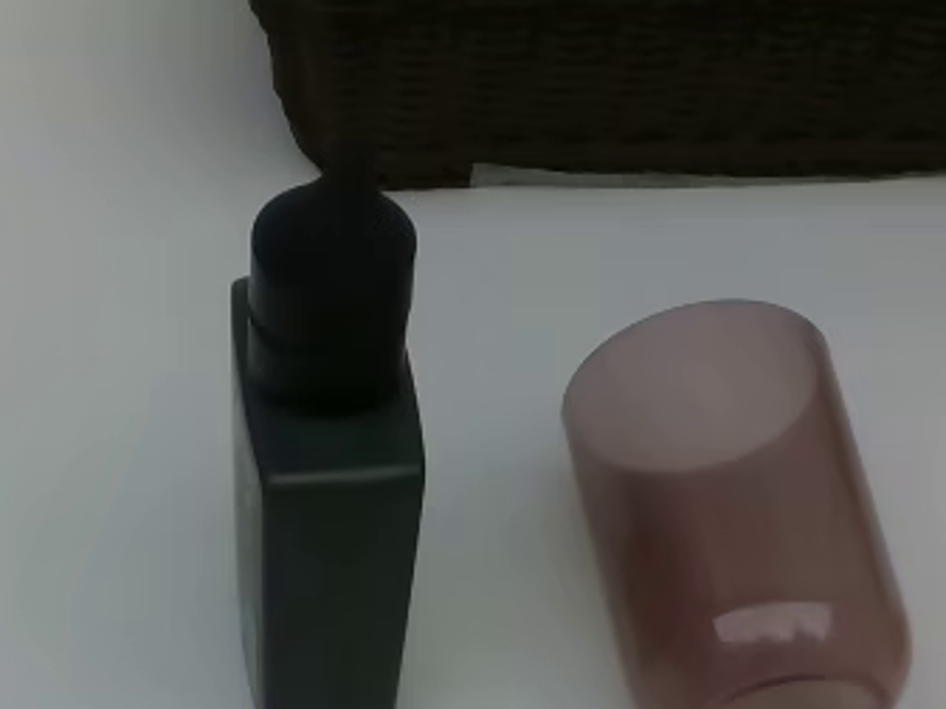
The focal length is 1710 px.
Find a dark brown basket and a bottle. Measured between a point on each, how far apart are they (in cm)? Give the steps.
Dark brown basket: pixel (544, 23), depth ≈ 47.3 cm
Bottle: pixel (325, 398), depth ≈ 32.3 cm
Offset across the image ≈ 13.0 cm
Depth offset = 47.3 - 32.3 = 15.0 cm
Total distance = sqrt(offset across the image^2 + depth offset^2) = sqrt(13.0^2 + 15.0^2) = 19.8 cm
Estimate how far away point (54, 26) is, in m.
0.58
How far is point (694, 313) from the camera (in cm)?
41.4
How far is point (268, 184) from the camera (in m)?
0.54
